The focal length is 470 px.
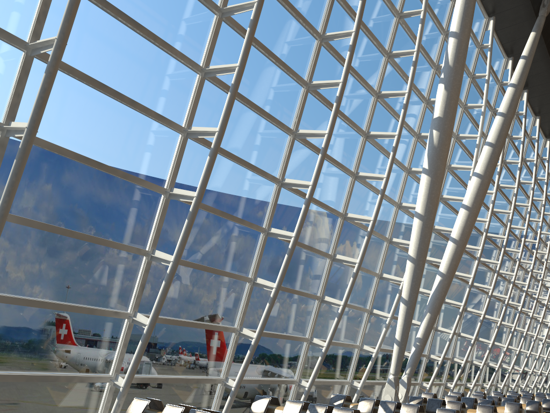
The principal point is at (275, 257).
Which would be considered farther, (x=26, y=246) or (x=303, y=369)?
(x=303, y=369)

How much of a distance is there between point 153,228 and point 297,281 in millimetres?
4373

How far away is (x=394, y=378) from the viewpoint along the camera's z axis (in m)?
12.9

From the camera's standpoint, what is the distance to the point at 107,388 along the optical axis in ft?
26.7

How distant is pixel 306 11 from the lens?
10.1 meters

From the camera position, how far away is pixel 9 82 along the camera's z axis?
6215mm

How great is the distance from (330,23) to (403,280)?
282 inches

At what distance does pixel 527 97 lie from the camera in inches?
814

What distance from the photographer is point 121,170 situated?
7.61m

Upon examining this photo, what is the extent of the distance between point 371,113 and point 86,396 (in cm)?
952

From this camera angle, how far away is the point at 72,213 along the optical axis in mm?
7148

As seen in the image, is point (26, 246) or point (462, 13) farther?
point (462, 13)

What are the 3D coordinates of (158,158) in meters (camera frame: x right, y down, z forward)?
(-1.98, -1.69, 8.07)

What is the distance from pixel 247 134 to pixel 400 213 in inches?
278

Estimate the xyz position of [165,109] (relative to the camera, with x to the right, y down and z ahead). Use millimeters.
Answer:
(-1854, -2504, 7992)

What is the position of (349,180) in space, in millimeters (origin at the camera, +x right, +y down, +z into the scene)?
(1965, -2017, 12419)

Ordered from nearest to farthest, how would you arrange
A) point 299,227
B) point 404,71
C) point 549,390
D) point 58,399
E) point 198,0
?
point 58,399 < point 198,0 < point 299,227 < point 404,71 < point 549,390

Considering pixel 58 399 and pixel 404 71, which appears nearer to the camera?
pixel 58 399

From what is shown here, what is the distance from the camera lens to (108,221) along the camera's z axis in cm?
760

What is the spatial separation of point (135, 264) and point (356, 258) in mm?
7046

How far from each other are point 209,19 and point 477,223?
50.6 ft

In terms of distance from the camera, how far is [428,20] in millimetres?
13912

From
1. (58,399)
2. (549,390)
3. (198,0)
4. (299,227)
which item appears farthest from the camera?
(549,390)
